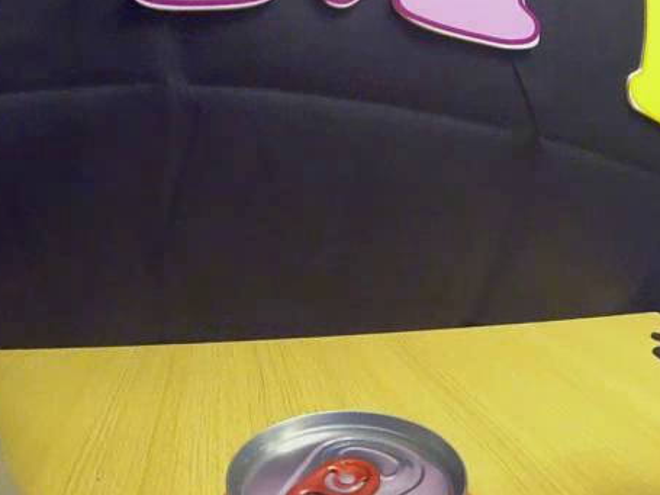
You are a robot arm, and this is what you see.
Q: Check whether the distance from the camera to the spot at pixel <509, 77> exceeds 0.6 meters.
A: Nope.
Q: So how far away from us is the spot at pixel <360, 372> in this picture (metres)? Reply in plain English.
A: In camera coordinates, the spot at pixel <360, 372> has a depth of 0.388 meters.
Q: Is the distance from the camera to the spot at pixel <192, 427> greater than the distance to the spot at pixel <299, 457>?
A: Yep.
